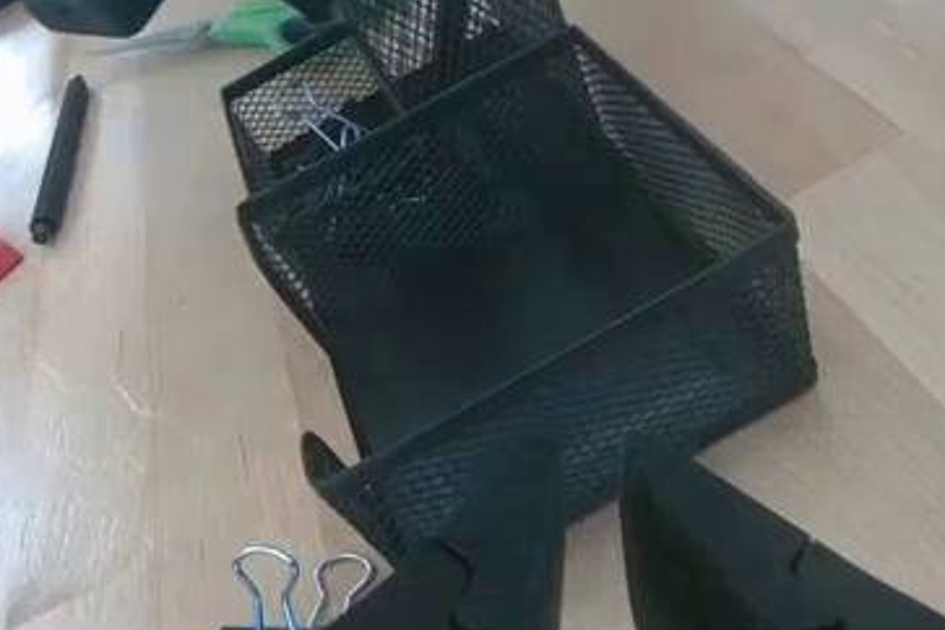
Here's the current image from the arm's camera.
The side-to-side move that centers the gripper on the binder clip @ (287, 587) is 68 mm left.
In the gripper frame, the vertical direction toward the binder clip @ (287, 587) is down.
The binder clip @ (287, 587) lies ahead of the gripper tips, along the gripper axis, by 77 mm.
